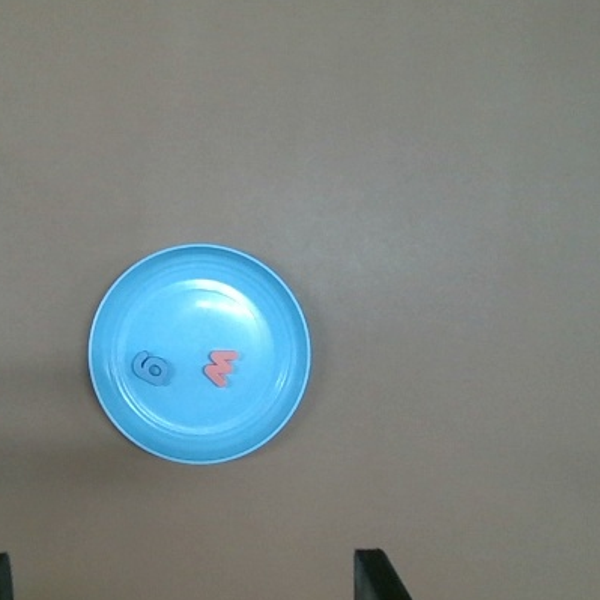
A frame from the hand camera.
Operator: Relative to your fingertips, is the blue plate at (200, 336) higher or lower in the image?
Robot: Higher.
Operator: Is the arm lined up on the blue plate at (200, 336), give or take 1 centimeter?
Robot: No.
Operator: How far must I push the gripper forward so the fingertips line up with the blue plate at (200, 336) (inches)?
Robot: 14.8 inches.
